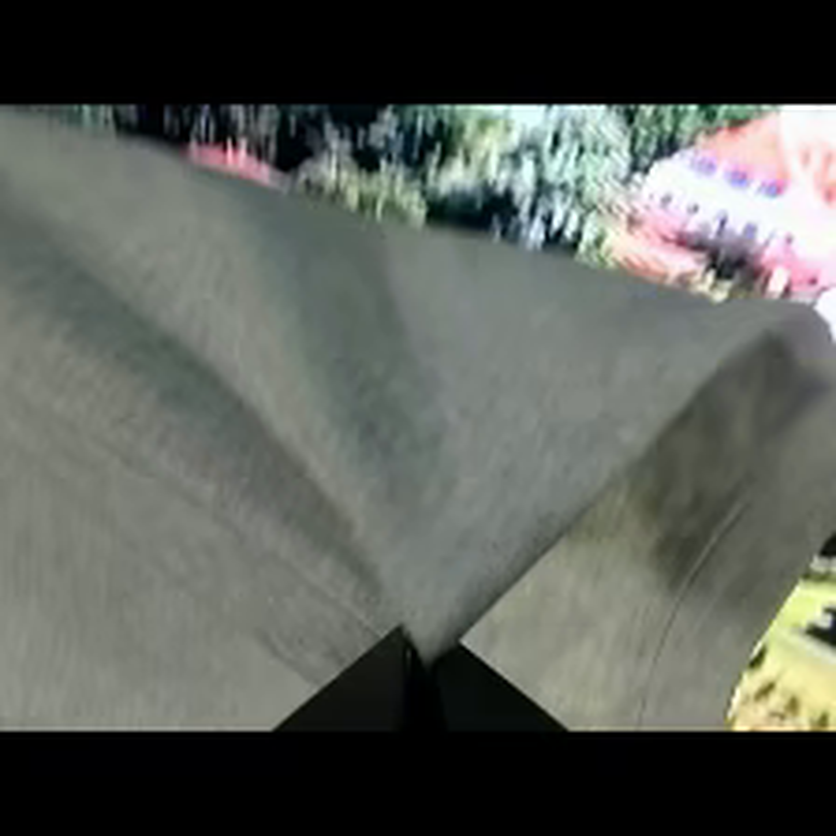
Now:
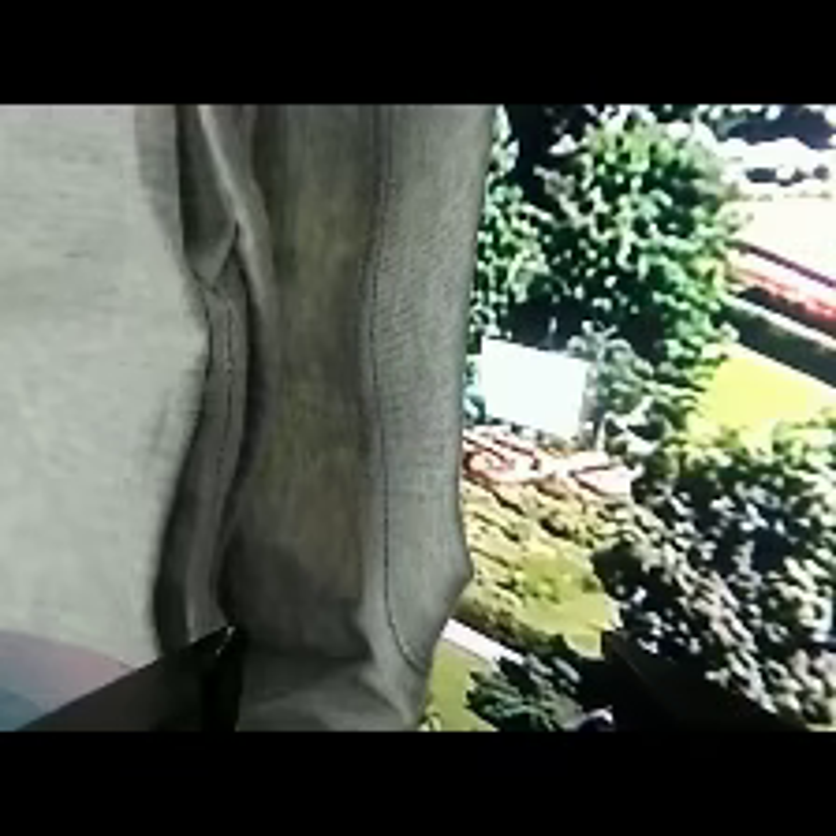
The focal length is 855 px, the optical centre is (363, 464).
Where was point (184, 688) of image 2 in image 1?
on the gripper
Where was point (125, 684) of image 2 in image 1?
on the gripper
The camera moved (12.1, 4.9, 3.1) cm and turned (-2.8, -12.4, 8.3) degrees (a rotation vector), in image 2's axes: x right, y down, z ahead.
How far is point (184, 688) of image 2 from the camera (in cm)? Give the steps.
Match in image 1: it moves with the camera, so can't triangulate
Depth ≈ 15.8 cm
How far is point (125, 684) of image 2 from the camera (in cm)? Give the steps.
Match in image 1: it moves with the camera, so can't triangulate
Depth ≈ 15.3 cm
